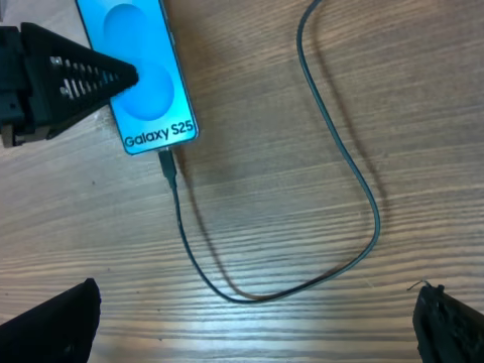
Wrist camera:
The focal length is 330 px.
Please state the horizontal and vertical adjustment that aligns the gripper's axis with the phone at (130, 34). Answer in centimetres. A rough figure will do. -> Move the gripper 11 centimetres to the left and 7 centimetres up.
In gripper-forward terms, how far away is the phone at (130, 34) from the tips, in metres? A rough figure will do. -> Roughly 0.22 metres.
